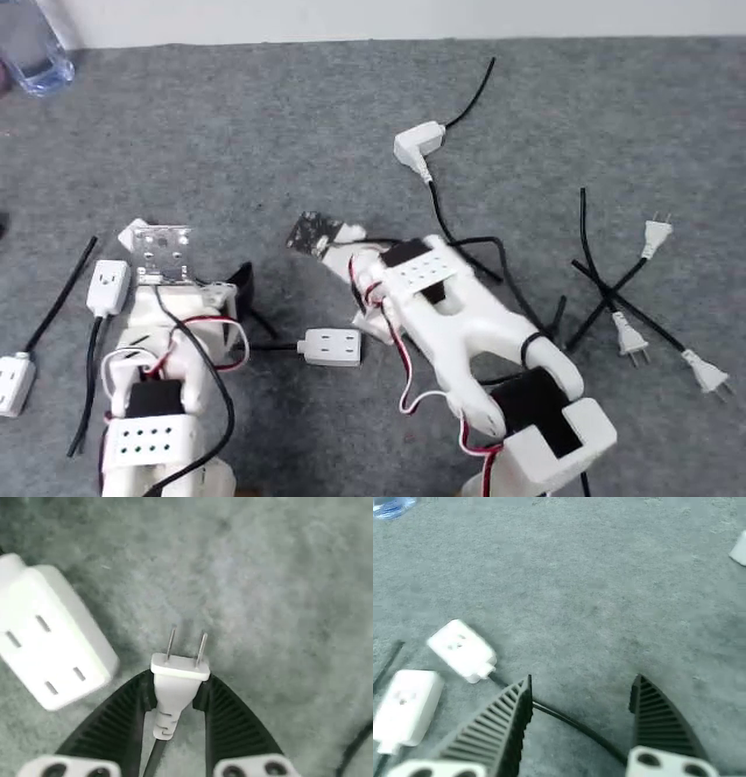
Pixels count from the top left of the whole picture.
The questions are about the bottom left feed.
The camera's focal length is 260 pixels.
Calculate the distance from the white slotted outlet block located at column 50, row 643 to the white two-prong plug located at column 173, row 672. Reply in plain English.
Around 4.7 cm.
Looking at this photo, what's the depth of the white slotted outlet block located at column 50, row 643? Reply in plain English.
Approximately 9.4 cm.
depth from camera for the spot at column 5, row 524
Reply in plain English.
9.6 cm or so.
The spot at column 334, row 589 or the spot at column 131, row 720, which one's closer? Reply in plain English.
Going with the spot at column 131, row 720.
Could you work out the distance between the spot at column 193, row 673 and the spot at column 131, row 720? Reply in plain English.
It comes to 3.1 cm.
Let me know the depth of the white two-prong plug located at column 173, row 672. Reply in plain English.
11.0 cm from the camera.
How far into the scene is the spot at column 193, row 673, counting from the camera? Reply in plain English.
11.0 cm.
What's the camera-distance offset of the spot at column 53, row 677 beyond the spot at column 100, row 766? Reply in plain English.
Something like 2.6 cm.
